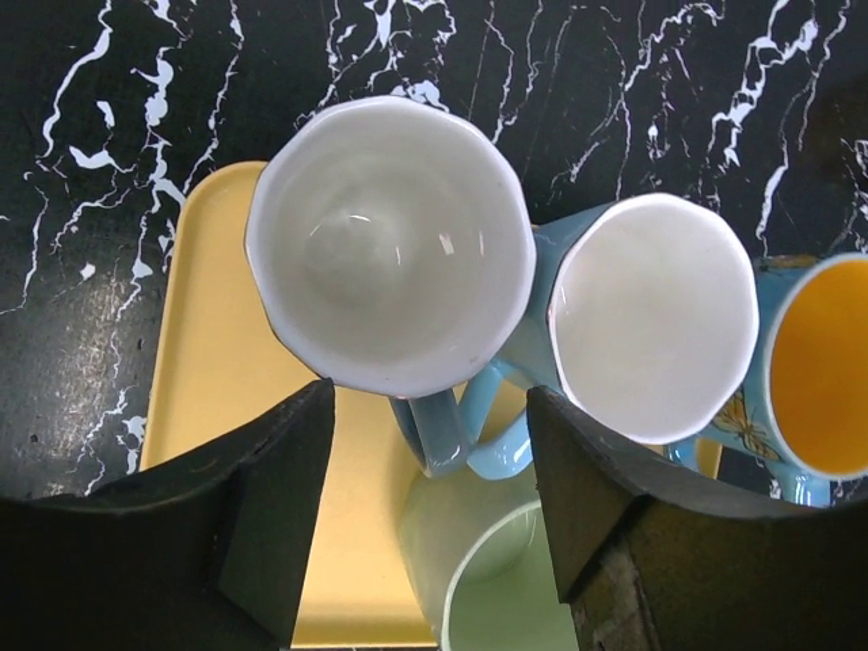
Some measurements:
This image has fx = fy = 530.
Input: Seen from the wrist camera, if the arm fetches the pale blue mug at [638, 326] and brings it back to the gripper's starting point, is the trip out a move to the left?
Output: No.
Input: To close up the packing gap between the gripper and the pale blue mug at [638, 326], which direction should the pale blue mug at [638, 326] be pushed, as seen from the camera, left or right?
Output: Left.
